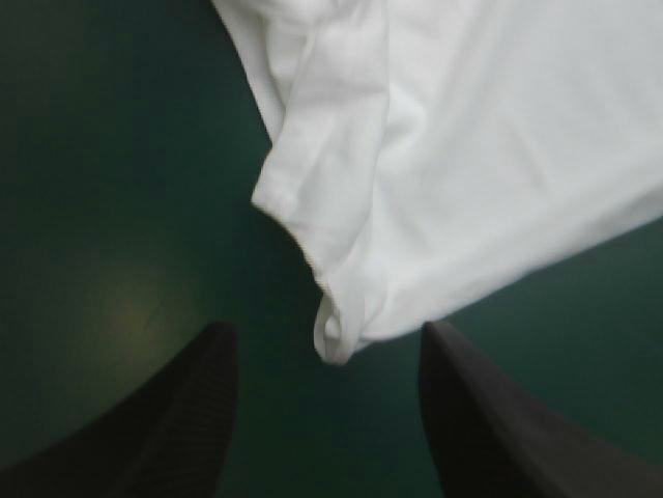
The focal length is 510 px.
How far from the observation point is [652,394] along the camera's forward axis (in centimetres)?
27.2

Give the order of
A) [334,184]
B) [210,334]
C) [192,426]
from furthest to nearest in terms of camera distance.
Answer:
[334,184] → [210,334] → [192,426]

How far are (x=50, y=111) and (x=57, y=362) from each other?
0.134m

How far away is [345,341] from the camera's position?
0.261 m

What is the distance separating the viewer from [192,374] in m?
0.090

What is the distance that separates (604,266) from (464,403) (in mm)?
222

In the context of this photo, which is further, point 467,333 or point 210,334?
point 467,333

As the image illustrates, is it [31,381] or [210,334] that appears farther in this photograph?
[31,381]

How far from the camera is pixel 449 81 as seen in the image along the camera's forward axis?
0.273 metres

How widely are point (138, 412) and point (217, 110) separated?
219mm

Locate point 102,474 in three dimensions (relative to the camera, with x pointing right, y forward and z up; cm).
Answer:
(-2.7, 6.2, -3.0)

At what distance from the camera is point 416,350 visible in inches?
10.72

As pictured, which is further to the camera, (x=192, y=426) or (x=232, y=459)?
(x=232, y=459)

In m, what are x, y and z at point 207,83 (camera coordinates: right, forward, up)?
(-0.064, 0.277, 0.075)

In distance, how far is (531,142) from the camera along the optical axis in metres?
0.272

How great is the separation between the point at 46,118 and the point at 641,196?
31.9 centimetres

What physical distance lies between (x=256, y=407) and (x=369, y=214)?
0.393ft

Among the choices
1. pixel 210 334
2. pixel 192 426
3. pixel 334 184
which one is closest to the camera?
pixel 192 426

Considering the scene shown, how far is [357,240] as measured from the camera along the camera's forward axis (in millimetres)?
264

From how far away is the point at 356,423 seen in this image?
0.272 metres

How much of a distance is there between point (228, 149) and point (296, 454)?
6.55 inches

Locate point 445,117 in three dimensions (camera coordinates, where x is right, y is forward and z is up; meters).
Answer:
(0.063, 0.272, 0.056)

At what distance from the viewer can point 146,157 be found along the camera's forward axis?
276mm
